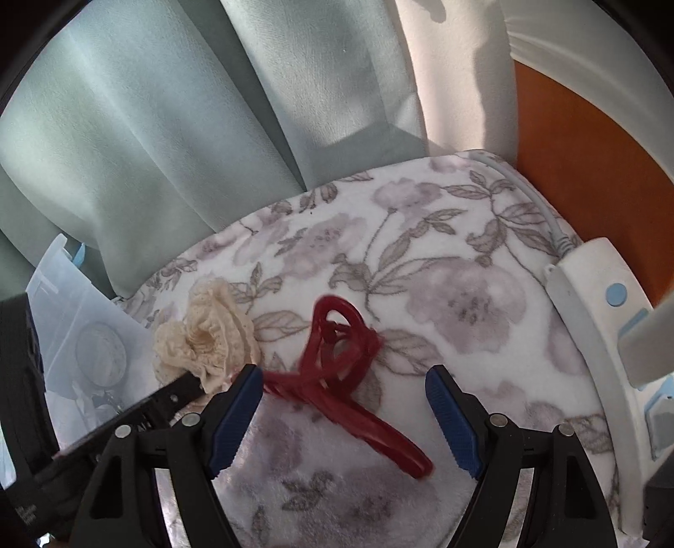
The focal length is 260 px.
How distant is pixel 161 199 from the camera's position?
220mm

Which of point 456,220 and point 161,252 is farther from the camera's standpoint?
point 161,252

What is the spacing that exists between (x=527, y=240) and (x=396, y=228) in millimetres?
99

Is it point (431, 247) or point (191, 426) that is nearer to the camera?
point (191, 426)

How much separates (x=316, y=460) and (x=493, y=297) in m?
0.13

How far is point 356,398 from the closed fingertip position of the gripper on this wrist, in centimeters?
1.9

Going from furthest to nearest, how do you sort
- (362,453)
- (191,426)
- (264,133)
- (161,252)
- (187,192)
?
(161,252), (187,192), (264,133), (362,453), (191,426)

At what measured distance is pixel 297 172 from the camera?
0.729ft

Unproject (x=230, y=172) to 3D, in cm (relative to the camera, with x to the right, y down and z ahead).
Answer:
(-10.0, -11.2, 19.9)

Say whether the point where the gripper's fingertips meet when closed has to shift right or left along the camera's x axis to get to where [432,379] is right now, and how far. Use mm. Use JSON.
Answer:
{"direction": "right", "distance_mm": 38}

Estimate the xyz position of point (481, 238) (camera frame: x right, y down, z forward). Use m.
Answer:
(0.095, -0.039, 0.155)

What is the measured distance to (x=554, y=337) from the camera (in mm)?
104

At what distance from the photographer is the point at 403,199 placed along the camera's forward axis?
0.20 meters

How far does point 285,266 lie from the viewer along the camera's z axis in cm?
21.0

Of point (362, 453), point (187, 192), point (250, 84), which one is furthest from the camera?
point (187, 192)

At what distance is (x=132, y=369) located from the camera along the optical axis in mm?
228

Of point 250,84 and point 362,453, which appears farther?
point 250,84

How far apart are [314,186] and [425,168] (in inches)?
4.35

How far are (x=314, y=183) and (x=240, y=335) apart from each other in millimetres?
162

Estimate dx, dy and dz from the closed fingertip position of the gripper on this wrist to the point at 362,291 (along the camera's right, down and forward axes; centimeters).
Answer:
(1.2, -4.0, 3.8)

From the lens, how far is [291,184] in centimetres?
23.2

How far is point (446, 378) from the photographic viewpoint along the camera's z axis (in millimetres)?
97

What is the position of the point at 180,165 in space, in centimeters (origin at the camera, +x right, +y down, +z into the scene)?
(-14.3, -11.6, 17.5)

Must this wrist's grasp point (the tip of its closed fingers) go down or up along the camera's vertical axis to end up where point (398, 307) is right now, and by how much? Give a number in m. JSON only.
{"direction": "up", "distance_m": 0.030}

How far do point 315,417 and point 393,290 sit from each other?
0.09 m

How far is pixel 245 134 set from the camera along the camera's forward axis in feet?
0.56

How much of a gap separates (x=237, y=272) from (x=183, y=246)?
4.67 inches
